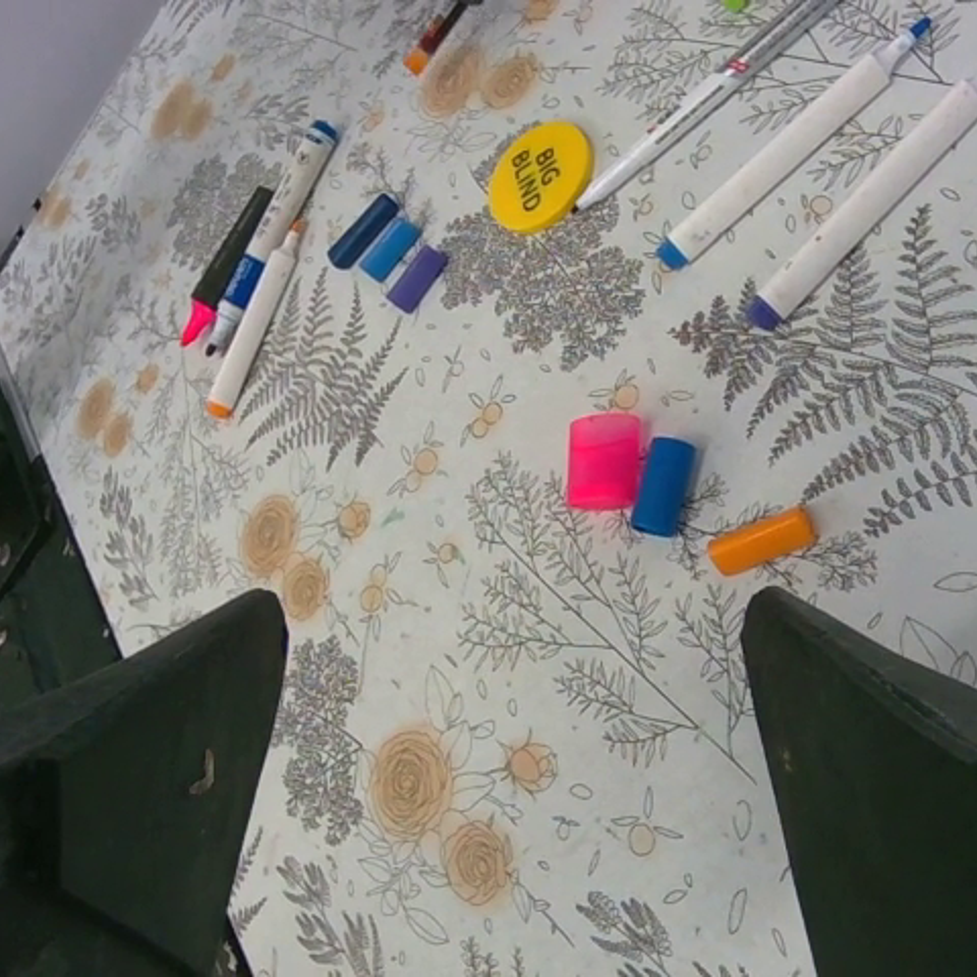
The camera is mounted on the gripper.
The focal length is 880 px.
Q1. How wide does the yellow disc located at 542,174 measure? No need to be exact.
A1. 5 centimetres

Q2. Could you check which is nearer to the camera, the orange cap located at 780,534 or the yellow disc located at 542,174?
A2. The orange cap

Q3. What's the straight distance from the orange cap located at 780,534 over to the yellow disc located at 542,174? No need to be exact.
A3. 19 centimetres

